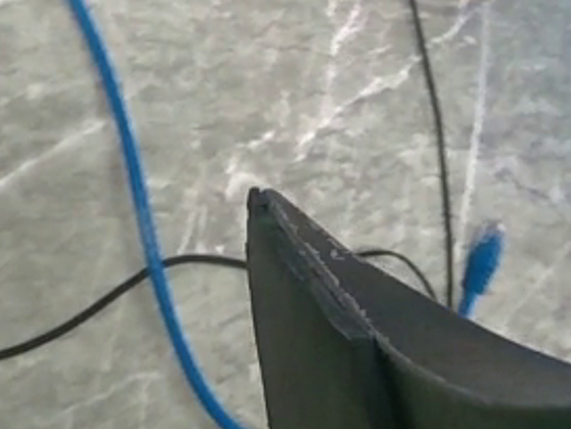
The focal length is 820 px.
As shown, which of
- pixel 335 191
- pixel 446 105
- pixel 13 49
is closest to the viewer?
pixel 13 49

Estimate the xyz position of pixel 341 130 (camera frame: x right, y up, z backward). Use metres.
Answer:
(0.029, 0.045, -0.443)

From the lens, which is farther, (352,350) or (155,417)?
(155,417)

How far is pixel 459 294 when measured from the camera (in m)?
0.469

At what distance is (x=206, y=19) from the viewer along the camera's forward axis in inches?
15.92

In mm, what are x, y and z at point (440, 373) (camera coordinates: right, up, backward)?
(13, -13, -76)

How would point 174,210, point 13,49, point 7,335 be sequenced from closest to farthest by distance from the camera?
point 7,335 < point 13,49 < point 174,210

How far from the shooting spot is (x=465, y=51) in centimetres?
51.3

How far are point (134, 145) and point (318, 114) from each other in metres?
0.120

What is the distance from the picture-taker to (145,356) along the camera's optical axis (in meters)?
0.353

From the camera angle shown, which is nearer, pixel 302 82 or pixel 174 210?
pixel 174 210

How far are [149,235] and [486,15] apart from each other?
0.298m

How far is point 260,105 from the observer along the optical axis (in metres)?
0.414

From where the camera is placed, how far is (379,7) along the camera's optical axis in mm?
478

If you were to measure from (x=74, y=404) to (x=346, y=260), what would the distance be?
0.818ft

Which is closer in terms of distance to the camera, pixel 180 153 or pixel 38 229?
pixel 38 229

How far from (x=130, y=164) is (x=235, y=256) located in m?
0.073

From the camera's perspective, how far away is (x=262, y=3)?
42.8 centimetres

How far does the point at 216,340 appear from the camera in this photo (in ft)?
1.232

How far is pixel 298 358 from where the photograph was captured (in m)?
0.110

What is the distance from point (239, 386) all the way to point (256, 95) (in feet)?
0.460

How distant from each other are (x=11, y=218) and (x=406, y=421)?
286 millimetres

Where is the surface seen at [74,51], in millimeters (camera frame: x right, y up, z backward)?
(-95, 73, -358)
